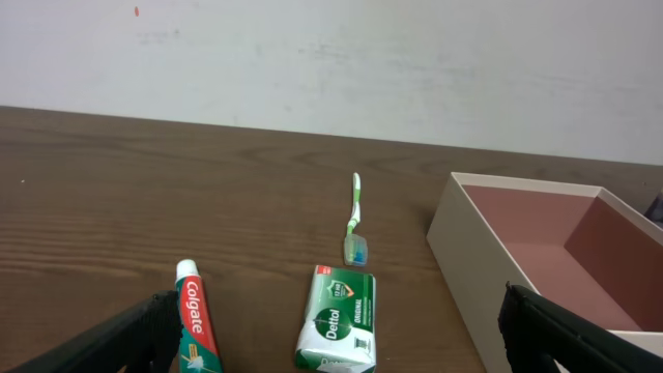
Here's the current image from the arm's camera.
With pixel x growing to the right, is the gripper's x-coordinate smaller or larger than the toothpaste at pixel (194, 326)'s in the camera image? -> larger
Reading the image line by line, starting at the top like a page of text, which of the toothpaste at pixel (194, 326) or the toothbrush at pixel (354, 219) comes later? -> the toothpaste
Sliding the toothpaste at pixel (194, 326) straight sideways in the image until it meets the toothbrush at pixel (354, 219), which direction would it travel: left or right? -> right
